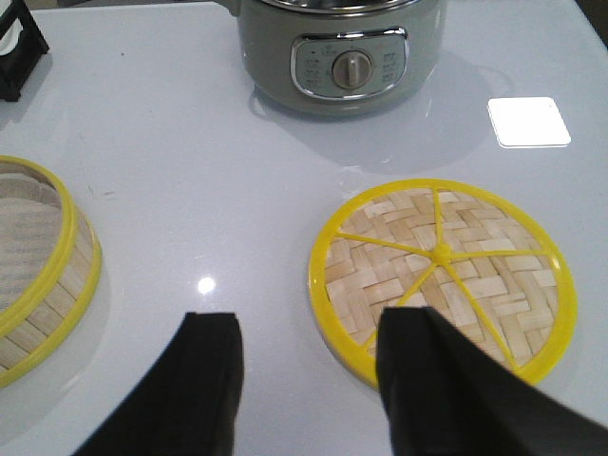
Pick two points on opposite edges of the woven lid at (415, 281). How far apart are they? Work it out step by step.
Actual span: about 22.0 cm
Edges: (310, 284), (571, 279)
Apparent span = sqrt((571 - 310)^2 + (284 - 279)^2) = 261 px
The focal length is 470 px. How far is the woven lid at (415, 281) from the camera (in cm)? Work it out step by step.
Distance from the camera = focal length * actual span / apparent span = 470 * 22.0 / 261 = 39.6 cm
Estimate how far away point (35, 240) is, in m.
0.433
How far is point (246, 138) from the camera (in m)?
0.550
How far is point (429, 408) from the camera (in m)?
0.081
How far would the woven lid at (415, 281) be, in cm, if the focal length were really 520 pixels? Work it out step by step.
Distance from the camera = focal length * actual span / apparent span = 520 * 22.0 / 261 = 43.8 cm
